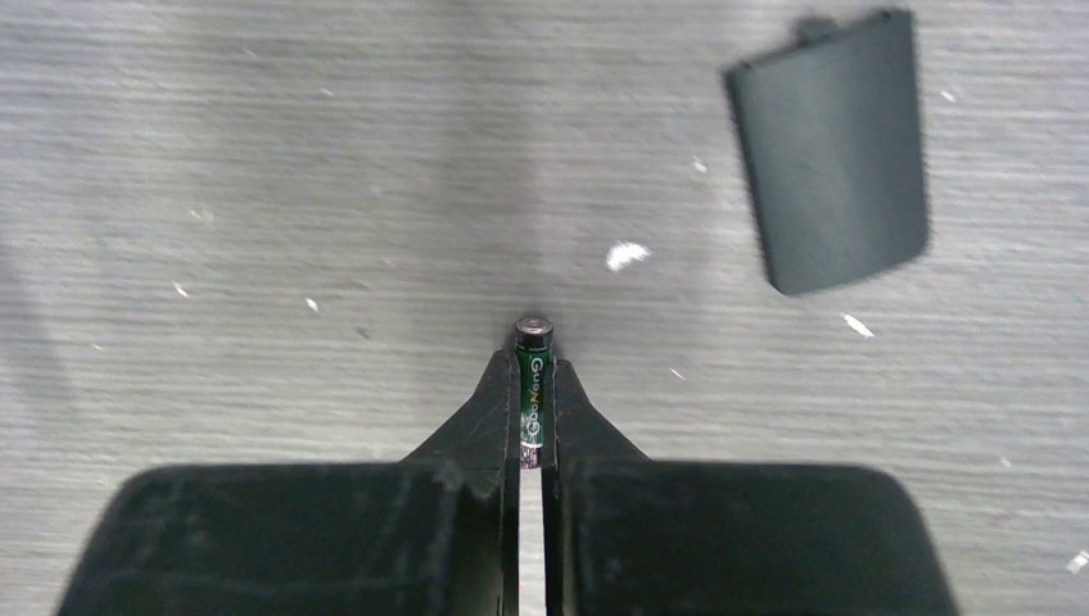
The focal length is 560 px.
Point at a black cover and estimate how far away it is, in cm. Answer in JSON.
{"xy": [826, 99], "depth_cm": 12.2}
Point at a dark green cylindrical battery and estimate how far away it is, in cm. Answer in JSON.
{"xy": [531, 327], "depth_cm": 14.3}
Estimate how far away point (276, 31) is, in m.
0.121
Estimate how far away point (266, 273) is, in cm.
14.4
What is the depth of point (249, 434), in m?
0.164
